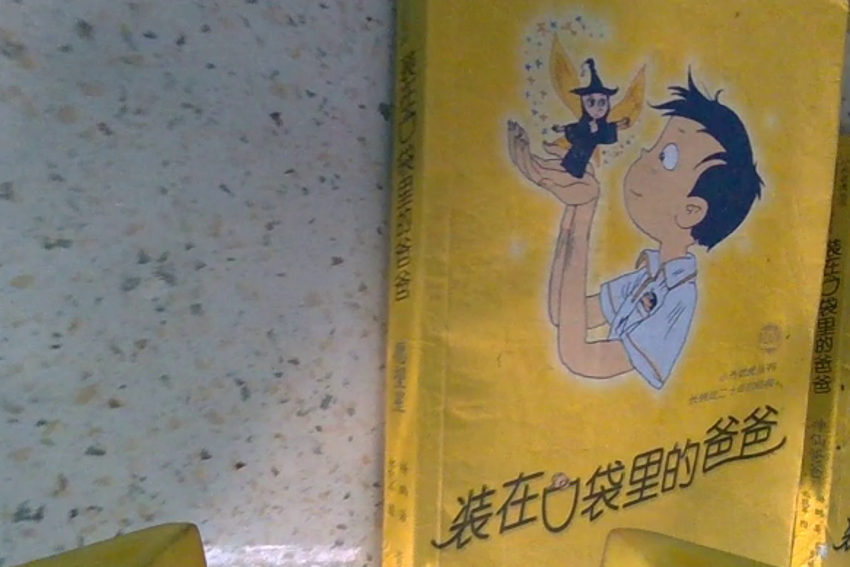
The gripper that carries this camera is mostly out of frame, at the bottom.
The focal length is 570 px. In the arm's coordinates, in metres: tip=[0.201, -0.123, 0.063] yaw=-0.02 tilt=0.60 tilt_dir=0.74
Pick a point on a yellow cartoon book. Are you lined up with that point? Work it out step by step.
Yellow cartoon book: at (825, 545)
Where the gripper would land if lowered straight down: (306, 472)
Offset right in the picture ≈ 0.202 m
Offset up in the picture ≈ -0.050 m
Picture right, in the arm's axes = (cos(yaw), sin(yaw)) = (cos(-0.02), sin(-0.02)) = (1.000, -0.020)
Picture up, in the arm's axes = (-sin(yaw), cos(yaw)) = (0.020, 1.000)
Move = offset right × picture right + offset up × picture up = 0.202 × (1.000, -0.020) + (-0.050) × (0.020, 1.000) = (0.201, -0.054) m
New position = tip + move = (0.201, -0.123) + (0.201, -0.054) = (0.402, -0.177) m
Distance to move = √(0.201² + (-0.054)²) = 0.208 m
Lined up (within 0.02 m)? 0.208 ≥ 0.02, so no
